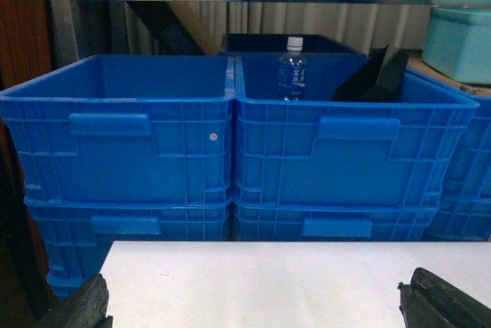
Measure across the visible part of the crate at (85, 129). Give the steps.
Actual span ≈ 29.5 cm
Opposite edges: (8, 128), (230, 131)
Apparent span = √((230 − 8)² + (131 − 128)²) = 222 px
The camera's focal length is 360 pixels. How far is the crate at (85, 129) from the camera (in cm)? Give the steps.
Distance from the camera = focal length × actual span / apparent span = 360 × 29.5 / 222 = 47.8 cm
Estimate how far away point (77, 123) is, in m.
0.45
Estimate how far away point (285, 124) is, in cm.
47.1
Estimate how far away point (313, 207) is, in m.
0.54
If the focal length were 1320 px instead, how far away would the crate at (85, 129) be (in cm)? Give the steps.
Distance from the camera = focal length × actual span / apparent span = 1320 × 29.5 / 222 = 175.4 cm
